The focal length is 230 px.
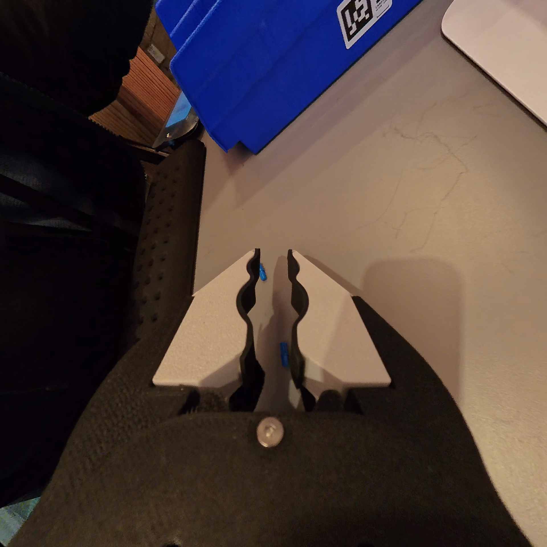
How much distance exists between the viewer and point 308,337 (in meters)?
0.08

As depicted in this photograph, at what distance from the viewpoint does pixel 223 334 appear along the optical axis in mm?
77

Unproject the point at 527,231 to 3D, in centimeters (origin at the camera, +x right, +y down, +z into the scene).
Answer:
(12.2, -2.0, 11.0)

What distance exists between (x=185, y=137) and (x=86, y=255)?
0.22 metres

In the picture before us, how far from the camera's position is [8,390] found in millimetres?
176

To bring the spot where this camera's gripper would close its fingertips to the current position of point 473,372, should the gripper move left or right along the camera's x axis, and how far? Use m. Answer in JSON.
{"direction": "right", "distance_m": 0.091}

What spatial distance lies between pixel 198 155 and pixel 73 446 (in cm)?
31.9

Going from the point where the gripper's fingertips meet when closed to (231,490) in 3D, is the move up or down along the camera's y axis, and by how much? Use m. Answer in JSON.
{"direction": "down", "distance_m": 0.054}

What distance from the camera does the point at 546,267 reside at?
10.3cm

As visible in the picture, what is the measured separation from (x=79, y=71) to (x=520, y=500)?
1.703ft

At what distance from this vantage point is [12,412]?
18.0cm

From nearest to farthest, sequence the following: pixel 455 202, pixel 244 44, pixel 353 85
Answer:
1. pixel 455 202
2. pixel 244 44
3. pixel 353 85

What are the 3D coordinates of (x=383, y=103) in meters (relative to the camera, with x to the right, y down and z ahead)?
(0.085, -0.131, 0.177)

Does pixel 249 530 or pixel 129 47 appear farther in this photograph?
pixel 129 47

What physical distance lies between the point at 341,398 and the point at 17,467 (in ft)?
0.97

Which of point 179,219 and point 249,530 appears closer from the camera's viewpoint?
point 249,530

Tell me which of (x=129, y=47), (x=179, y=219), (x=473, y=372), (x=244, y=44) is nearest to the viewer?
(x=473, y=372)

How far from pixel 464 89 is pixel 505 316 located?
0.473ft

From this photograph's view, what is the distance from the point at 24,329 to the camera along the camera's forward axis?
0.19m

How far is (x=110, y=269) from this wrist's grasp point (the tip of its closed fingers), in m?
0.22

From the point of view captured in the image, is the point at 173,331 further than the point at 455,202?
No

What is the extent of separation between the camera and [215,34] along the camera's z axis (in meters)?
0.15

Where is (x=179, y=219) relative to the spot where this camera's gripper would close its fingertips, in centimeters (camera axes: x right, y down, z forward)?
(-10.6, -4.5, 10.4)

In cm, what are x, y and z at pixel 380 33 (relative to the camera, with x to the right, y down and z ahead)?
(8.9, -19.9, 19.1)

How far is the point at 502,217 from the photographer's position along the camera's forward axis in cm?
11.7

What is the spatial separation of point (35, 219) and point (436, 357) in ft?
1.12

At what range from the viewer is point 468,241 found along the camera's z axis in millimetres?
122
